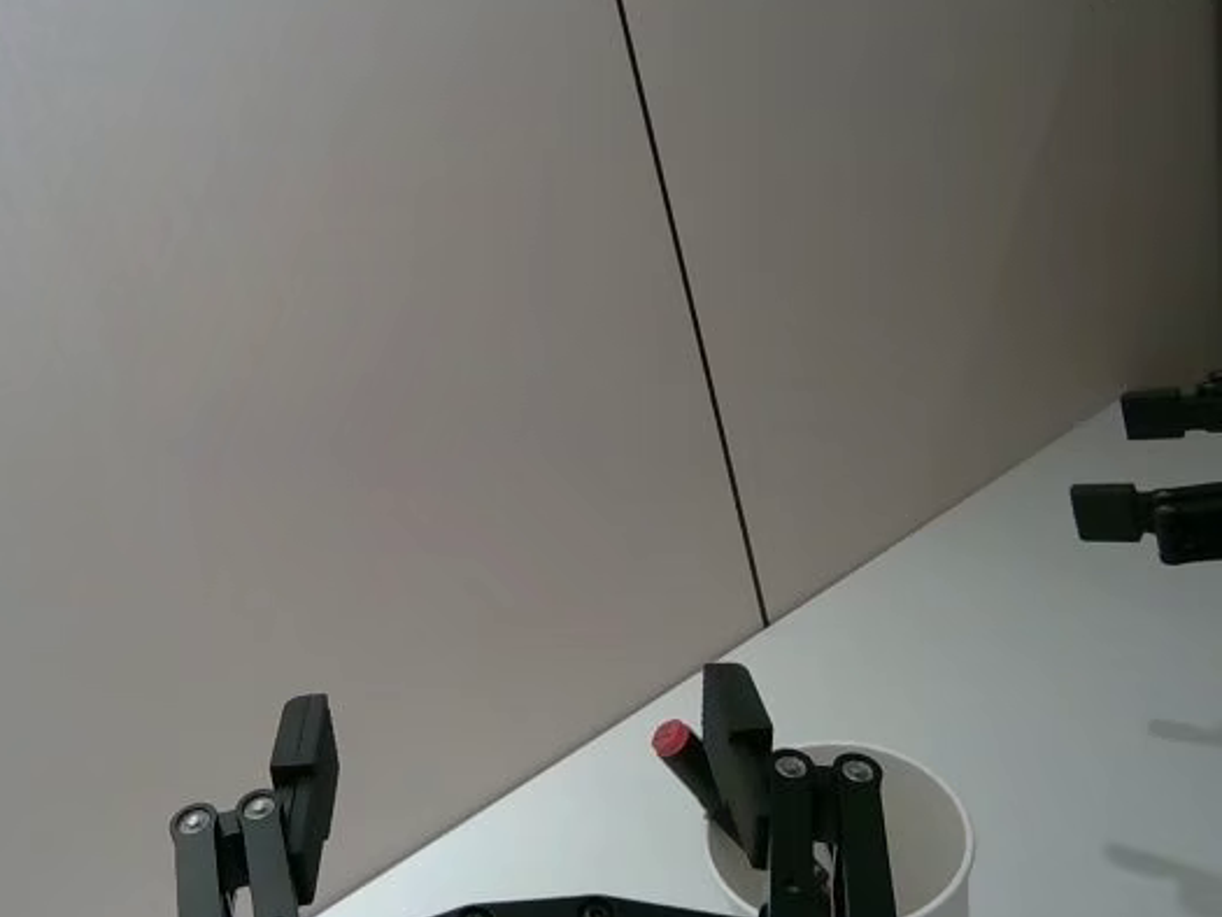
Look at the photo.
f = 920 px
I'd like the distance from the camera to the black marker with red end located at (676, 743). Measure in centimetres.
32.5cm.
